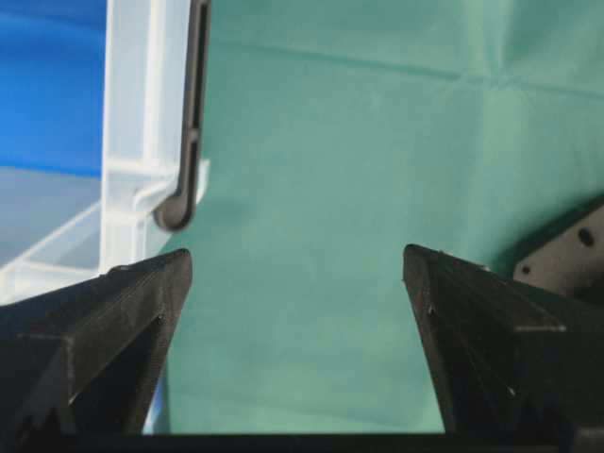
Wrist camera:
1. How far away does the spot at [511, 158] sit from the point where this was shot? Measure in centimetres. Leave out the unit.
38
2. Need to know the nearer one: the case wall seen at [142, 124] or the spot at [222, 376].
case wall seen at [142, 124]
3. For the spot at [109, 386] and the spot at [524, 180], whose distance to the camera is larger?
spot at [524, 180]
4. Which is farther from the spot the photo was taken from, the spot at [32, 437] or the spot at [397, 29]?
spot at [397, 29]
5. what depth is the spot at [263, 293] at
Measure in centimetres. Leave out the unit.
41
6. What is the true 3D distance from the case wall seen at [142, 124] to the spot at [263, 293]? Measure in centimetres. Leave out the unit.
21
